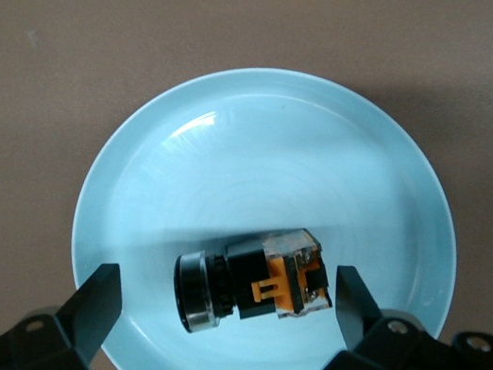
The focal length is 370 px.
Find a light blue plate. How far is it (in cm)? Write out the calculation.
Position in the image: (239, 152)
Edges: (75, 219), (450, 219)
Apparent size = 450 - 75 = 375 px
Physical size ≈ 17.7 cm
Depth = focal length * physical size / apparent size = 370 * 17.7 / 375 = 17.5 cm
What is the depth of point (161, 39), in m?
0.185
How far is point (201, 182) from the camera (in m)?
0.185
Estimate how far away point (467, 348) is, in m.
0.094
